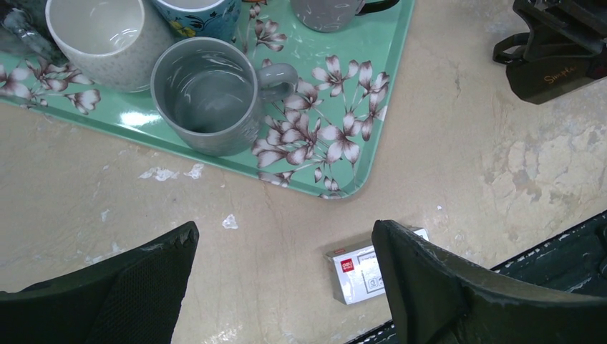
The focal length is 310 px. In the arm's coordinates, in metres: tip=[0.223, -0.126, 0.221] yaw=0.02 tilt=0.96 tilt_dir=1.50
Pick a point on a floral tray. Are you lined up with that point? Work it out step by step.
Floral tray: at (311, 154)
Where the gripper would land, going straight down: (278, 218)
Gap right in the picture ≈ 0.037 m
Gap up in the picture ≈ 0.074 m
Picture right, in the arm's axes = (cos(yaw), sin(yaw)) = (cos(0.02), sin(0.02)) = (1.000, 0.020)
Picture up, in the arm's axes = (-sin(yaw), cos(yaw)) = (-0.020, 1.000)
Move = gap right * picture right + gap up * picture up = 0.037 * (1.000, 0.020) + 0.074 * (-0.020, 1.000) = (0.036, 0.075) m
Goal = tip + move = (0.223, -0.126) + (0.036, 0.075) = (0.259, -0.051) m
Length of the move = sqrt(0.036^2 + 0.075^2) = 0.083 m
Lined up (within 0.02 m)? 0.083 >= 0.02, so no
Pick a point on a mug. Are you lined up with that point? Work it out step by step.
Mug: at (209, 94)
Where the gripper would land, going straight down: (278, 218)
Gap right in the picture ≈ -0.079 m
Gap up in the picture ≈ 0.138 m
Picture right, in the arm's axes = (cos(yaw), sin(yaw)) = (cos(0.02), sin(0.02)) = (1.000, 0.020)
Picture up, in the arm's axes = (-sin(yaw), cos(yaw)) = (-0.020, 1.000)
Move = gap right * picture right + gap up * picture up = -0.079 * (1.000, 0.020) + 0.138 * (-0.020, 1.000) = (-0.082, 0.136) m
Goal = tip + move = (0.223, -0.126) + (-0.082, 0.136) = (0.141, 0.010) m
Length of the move = sqrt((-0.082)^2 + 0.136^2) = 0.159 m
Lined up (within 0.02 m)? 0.159 >= 0.02, so no
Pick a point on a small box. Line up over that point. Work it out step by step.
Small box: at (357, 281)
Where the gripper would land, going straight down: (278, 218)
Gap right in the picture ≈ 0.084 m
Gap up in the picture ≈ -0.066 m
Picture right, in the arm's axes = (cos(yaw), sin(yaw)) = (cos(0.02), sin(0.02)) = (1.000, 0.020)
Picture up, in the arm's axes = (-sin(yaw), cos(yaw)) = (-0.020, 1.000)
Move = gap right * picture right + gap up * picture up = 0.084 * (1.000, 0.020) + (-0.066) * (-0.020, 1.000) = (0.085, -0.064) m
Goal = tip + move = (0.223, -0.126) + (0.085, -0.064) = (0.308, -0.190) m
Length of the move = sqrt(0.085^2 + (-0.064)^2) = 0.106 m
Lined up to begin with (within 0.02 m)? 0.106 >= 0.02, so no
